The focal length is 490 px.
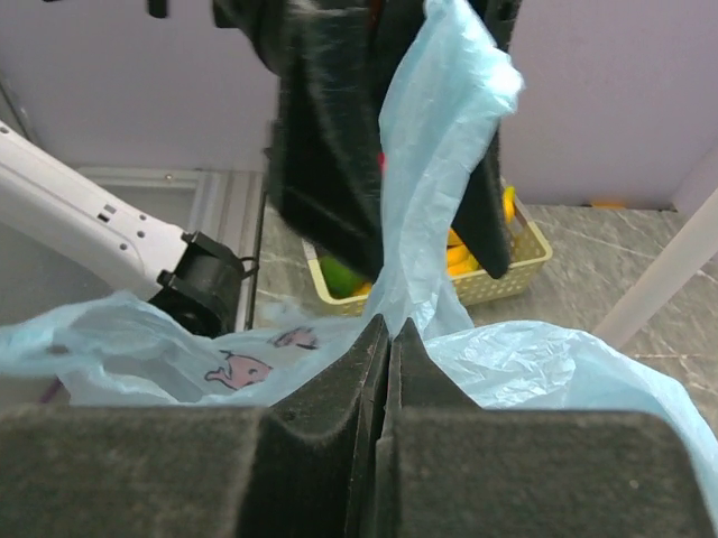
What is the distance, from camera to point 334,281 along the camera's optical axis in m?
0.539

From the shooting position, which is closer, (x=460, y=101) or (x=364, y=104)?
(x=460, y=101)

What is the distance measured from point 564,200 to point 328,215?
0.719m

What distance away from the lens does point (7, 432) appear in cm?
3.6

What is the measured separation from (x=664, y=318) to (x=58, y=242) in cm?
70.8

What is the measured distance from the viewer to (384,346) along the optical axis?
11.6 centimetres

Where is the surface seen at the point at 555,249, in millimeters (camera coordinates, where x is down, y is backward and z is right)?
(-30, -704, 297)

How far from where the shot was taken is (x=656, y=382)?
15.0 cm

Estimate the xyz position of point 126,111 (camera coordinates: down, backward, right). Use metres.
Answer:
(-0.205, -0.662, -0.299)

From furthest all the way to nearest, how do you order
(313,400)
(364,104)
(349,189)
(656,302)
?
1. (656,302)
2. (349,189)
3. (364,104)
4. (313,400)

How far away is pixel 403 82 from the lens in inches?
4.96

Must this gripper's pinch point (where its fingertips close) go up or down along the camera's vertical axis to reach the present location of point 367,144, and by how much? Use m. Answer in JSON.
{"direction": "up", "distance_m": 0.062}

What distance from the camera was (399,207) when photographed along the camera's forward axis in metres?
0.121

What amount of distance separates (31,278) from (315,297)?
0.323 meters

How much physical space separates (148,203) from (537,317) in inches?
21.58

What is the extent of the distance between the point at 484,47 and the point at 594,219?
743 mm

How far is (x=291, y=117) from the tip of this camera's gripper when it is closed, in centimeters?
8.6

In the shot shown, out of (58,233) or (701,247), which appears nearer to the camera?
(701,247)

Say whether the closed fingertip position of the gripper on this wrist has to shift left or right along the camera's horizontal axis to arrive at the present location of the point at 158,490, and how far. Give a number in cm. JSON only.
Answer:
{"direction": "left", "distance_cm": 2.3}

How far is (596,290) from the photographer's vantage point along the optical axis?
26.01 inches

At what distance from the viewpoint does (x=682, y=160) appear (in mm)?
756

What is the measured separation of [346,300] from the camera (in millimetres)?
518

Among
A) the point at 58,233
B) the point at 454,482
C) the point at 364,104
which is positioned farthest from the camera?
the point at 58,233

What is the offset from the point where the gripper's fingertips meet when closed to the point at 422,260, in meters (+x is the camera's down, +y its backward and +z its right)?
(-0.020, 0.028, 0.005)

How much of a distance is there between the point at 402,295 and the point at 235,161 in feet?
2.155

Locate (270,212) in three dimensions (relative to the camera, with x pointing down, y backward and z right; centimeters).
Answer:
(-8.0, -70.6, -12.2)

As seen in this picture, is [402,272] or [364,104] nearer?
[402,272]
